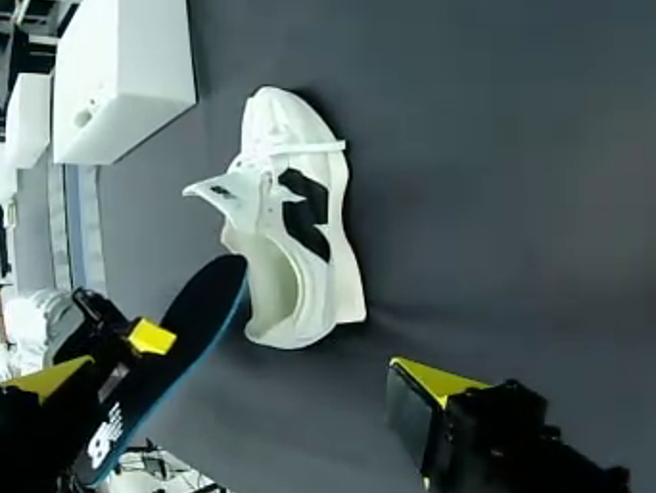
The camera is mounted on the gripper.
**How far into the scene is the spot at column 551, row 144, counting from the camera? (in cm)**
It's 29.6 centimetres away.

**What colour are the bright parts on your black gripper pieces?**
They are yellow.

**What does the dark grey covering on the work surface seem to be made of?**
It seems to be made of fabric.

**Hey, which is nearer the camera, the shoe at column 282, row 238 or the insole at column 175, row 355?**
The closer one is the insole.

**Is the spot at column 94, row 225 more than 200 centimetres from where the picture was taken?**
no

**Estimate depth: the spot at column 426, row 140. (in cm)**
36.8 centimetres or so.

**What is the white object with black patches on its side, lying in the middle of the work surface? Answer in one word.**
Shoe

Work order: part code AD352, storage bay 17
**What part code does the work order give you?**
The part code is AD352.

